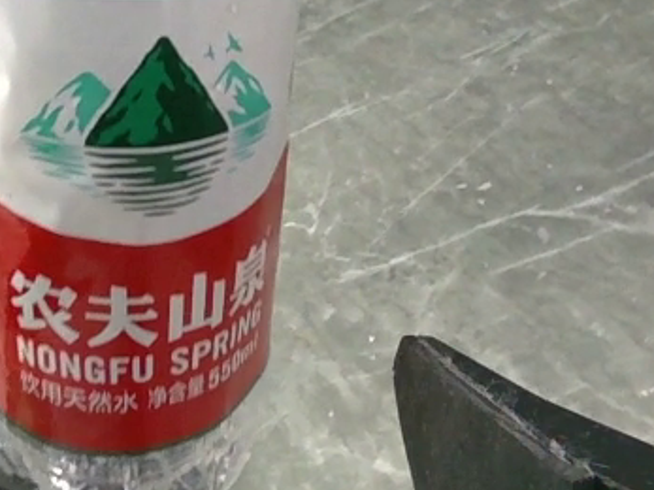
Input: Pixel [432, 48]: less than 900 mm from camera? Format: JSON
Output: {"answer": true}
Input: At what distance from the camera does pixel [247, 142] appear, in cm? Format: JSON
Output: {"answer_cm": 12.3}
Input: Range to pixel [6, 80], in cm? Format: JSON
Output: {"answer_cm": 10.8}
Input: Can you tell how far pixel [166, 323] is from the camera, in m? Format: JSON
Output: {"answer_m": 0.133}
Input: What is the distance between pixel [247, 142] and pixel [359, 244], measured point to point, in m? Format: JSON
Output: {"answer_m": 0.354}
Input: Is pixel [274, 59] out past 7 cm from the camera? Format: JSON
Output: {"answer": true}
